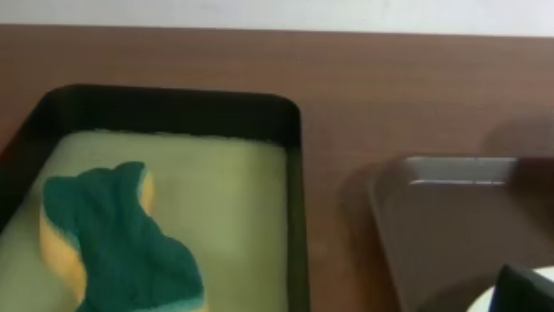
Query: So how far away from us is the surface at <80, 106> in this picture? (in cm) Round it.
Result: 42 centimetres
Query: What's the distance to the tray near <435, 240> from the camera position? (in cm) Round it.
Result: 36 centimetres
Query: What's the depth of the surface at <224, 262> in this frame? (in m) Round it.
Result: 0.33 metres
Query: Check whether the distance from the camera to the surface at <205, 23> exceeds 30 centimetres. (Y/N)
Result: Y
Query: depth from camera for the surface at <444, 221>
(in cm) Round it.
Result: 37 centimetres
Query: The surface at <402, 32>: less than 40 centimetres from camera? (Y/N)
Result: N
